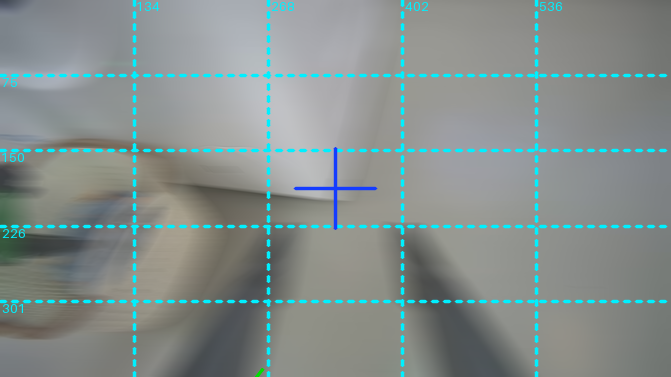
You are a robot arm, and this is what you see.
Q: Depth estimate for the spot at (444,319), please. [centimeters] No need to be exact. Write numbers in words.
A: six centimetres
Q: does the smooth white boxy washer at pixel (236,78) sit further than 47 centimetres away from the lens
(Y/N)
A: N
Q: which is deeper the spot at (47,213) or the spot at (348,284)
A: the spot at (47,213)
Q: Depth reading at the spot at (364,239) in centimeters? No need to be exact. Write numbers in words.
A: thirty-five centimetres
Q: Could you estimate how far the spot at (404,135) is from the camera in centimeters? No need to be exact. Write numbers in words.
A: forty-three centimetres
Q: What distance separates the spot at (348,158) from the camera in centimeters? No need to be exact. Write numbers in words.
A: thirty-nine centimetres
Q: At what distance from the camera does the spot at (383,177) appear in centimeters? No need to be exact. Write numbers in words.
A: thirty-nine centimetres
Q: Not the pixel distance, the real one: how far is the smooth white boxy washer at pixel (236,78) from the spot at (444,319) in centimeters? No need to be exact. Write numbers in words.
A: twenty-one centimetres
